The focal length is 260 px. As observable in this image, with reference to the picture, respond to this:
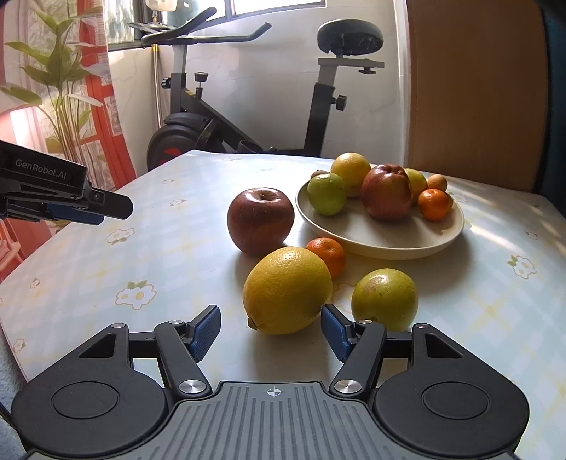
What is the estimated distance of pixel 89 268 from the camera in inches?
10.61

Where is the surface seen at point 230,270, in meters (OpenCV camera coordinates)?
(-0.039, 0.022, 0.246)

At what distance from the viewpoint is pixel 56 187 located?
4.30 inches

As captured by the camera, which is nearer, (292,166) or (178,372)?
(178,372)

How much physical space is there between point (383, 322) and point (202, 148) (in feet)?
3.21

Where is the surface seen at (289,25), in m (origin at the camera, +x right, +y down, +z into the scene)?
(0.076, -0.934, 0.814)

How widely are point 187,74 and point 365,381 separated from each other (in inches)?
58.23

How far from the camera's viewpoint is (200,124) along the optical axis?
930 mm

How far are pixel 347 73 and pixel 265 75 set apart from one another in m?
0.37

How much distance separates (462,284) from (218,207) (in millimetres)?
311

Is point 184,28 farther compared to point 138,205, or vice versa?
point 184,28

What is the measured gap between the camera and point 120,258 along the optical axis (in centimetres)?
28.1

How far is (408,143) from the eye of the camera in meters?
0.45

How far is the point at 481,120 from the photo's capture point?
33.7 centimetres

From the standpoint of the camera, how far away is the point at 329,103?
735 mm

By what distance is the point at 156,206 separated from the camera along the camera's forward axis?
38.5 centimetres

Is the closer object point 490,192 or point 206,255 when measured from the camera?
point 206,255
